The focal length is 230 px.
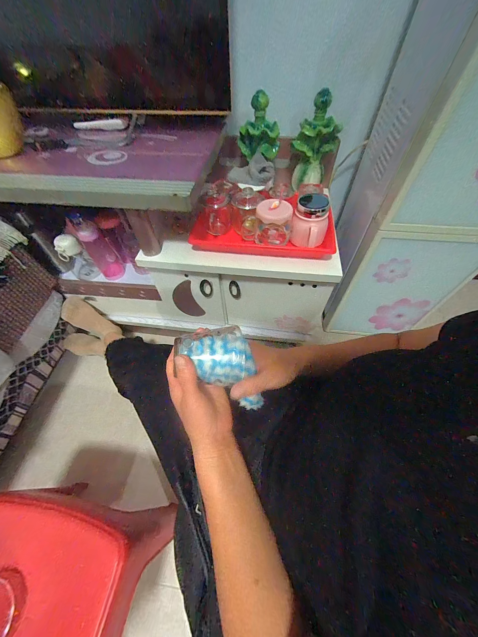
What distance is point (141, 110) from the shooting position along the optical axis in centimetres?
62.6

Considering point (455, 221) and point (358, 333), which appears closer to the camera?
point (455, 221)

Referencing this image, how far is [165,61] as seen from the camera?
50.4 cm

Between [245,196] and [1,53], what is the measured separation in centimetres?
66.7

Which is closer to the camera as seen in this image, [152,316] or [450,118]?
[450,118]

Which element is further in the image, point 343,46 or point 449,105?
point 343,46

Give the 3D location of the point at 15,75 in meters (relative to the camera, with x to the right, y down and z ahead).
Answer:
(-0.565, -0.616, 0.576)

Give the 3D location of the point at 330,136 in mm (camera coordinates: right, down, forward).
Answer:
(263, -523, 655)

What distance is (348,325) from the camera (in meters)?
0.895

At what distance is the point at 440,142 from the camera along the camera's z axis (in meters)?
0.395

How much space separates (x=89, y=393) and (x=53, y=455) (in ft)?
0.662

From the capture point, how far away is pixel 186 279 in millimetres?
675

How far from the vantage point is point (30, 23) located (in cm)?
49.8

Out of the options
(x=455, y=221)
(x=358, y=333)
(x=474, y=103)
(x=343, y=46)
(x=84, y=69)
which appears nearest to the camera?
(x=474, y=103)

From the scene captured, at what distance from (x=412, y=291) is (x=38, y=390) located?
122.8 cm

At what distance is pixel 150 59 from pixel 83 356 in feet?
2.948

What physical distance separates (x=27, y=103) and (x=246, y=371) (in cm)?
94.7

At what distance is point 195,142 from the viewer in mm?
668

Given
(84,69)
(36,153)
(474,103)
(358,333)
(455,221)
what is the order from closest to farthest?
1. (474,103)
2. (455,221)
3. (84,69)
4. (36,153)
5. (358,333)

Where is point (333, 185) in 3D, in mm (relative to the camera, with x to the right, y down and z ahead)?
(341, -480, 821)

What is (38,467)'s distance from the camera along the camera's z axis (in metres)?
0.659

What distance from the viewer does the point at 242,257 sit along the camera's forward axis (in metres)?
0.608

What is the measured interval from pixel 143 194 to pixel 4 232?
0.436 meters
